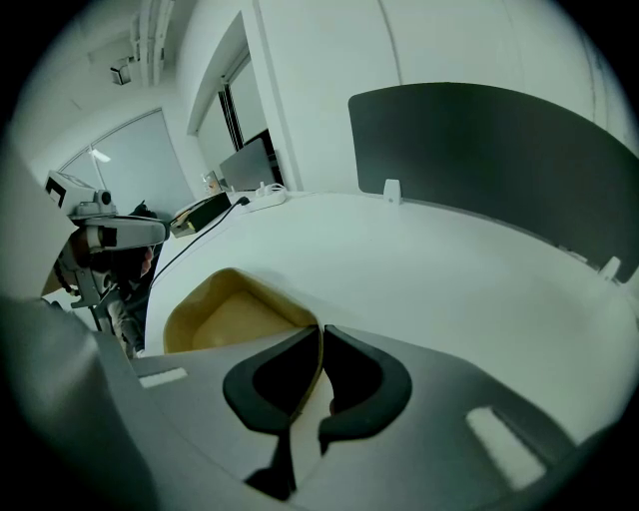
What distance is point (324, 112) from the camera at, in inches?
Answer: 15.7 inches
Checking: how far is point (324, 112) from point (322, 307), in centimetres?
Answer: 58.4 centimetres
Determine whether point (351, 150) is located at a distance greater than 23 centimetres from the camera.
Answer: yes
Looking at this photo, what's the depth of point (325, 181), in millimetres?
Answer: 581 millimetres
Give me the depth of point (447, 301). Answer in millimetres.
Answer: 135 millimetres
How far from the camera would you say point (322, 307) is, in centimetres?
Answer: 17.0 centimetres
